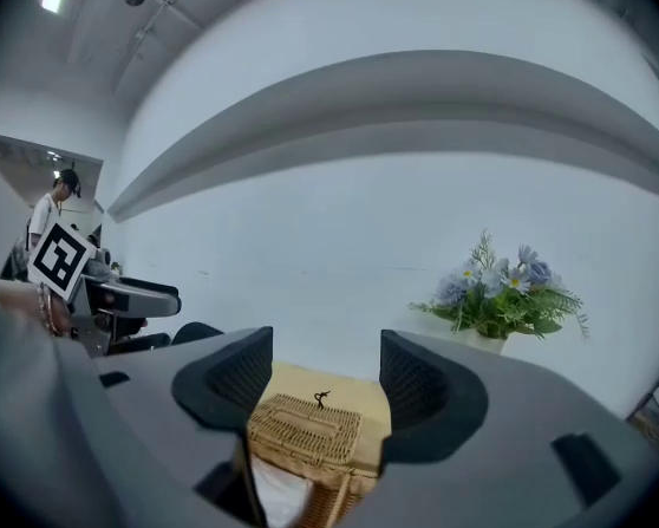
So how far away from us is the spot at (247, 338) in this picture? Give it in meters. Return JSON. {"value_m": 0.081}
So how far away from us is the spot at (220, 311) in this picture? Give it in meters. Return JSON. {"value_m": 0.600}
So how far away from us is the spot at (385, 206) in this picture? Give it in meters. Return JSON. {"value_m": 0.392}
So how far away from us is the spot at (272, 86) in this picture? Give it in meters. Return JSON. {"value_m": 0.298}
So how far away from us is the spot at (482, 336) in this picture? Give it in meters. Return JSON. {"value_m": 0.236}
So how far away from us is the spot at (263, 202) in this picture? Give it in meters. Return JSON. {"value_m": 0.507}
